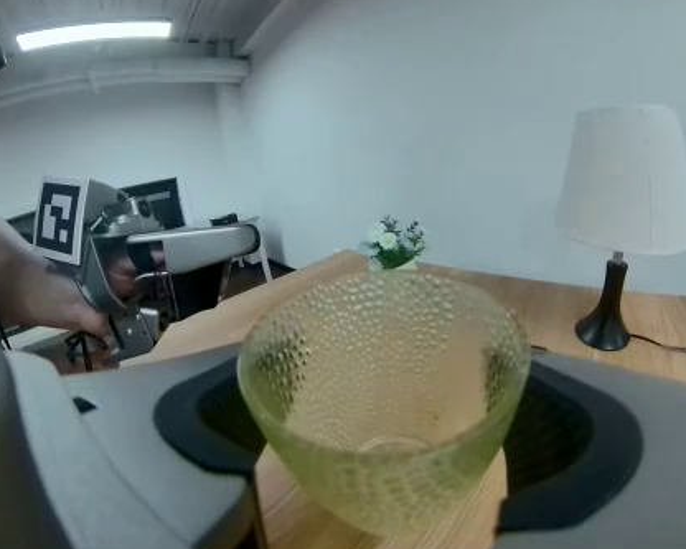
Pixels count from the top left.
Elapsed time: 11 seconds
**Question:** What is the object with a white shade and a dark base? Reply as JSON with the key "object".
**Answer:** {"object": "table lamp"}

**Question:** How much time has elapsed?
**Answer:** 11 seconds

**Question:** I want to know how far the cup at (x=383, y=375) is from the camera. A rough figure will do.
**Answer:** 11 centimetres

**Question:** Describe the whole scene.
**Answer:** A gripper holds a translucent, textured cup above a wooden table in a room with pale walls. A lamp and a small flowering plant are on the table. On the left, a hand holds another device with a black-and-white square marker on it.

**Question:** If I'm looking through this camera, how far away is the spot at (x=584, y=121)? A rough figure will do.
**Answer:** 17 centimetres

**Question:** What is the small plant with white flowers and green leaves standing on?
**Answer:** The wooden table

